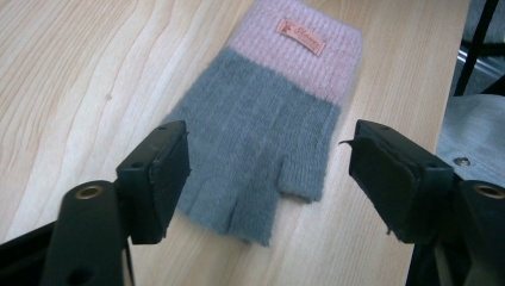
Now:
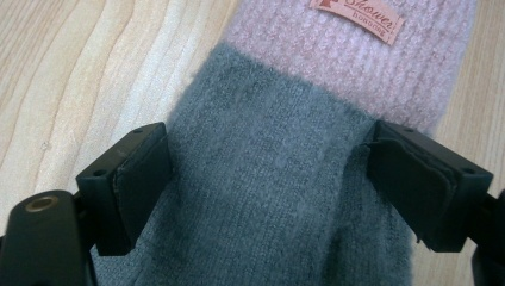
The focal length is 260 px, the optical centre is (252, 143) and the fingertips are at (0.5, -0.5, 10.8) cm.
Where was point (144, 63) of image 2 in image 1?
[175, 53]
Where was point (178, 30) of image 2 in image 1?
[197, 35]
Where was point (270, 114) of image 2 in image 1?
[251, 86]
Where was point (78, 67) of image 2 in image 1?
[132, 50]
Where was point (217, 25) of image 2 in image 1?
[222, 36]
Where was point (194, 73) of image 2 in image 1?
[209, 62]
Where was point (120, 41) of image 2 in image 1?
[160, 37]
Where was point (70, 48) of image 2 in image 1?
[128, 38]
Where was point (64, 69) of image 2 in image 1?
[123, 51]
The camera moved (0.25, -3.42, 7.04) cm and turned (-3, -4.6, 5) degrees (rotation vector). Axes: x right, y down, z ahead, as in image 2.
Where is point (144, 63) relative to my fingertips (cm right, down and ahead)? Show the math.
Same point in image 1: (175, 53)
Lens distortion: small
With the camera's turn undone = (175, 53) rotated by (3, 4.6, -5) degrees = (188, 46)
Disparity in x = 188 - 144 = 44 px
Pixels from centre = 188 - 252 = -64 px
Depth = (focal length × move right - pixels from centre × move ahead) / disparity = (260 × 0.25 - (-64) × 7.04) / 44 = (65 - (-450.56)) / 44 = 515.56 / 44 = 11.7 cm
Right of the camera = (x - centre x) × depth / focal length = (144 - 252) × 11.7 / 260 = -4.9 cm
Down from the camera = (y - centre y) × depth / focal length = (63 - 143) × 11.7 / 260 = -3.6 cm
From the fingertips = (right, down, depth) - fingertips = (-4.9, -3.6, 11.7) - (0.5, -0.5, 10.8) = (-5.4, -3.1, 0.9) cm
Would the fingertips close on that exact spot? no
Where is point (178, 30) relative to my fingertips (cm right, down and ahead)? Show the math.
Same point in image 1: (197, 35)
Lens distortion: small
With the camera's turn undone = (197, 35) rotated by (3, 4.6, -5) degrees = (208, 25)
Disparity in x = 208 - 178 = 30 px
Pixels from centre = 208 - 252 = -44 px
Depth = (focal length × move right - pixels from centre × move ahead) / disparity = (260 × 0.25 - (-44) × 7.04) / 30 = (65 - (-309.76)) / 30 = 374.76 / 30 = 12.5 cm
Right of the camera = (x - centre x) × depth / focal length = (178 - 252) × 12.5 / 260 = -3.6 cm
Down from the camera = (y - centre y) × depth / focal length = (30 - 143) × 12.5 / 260 = -5.4 cm
From the fingertips = (right, down, depth) - fingertips = (-3.6, -5.4, 12.5) - (0.5, -0.5, 10.8) = (-4.1, -4.9, 1.7) cm
Would the fingertips close on that exact spot? no
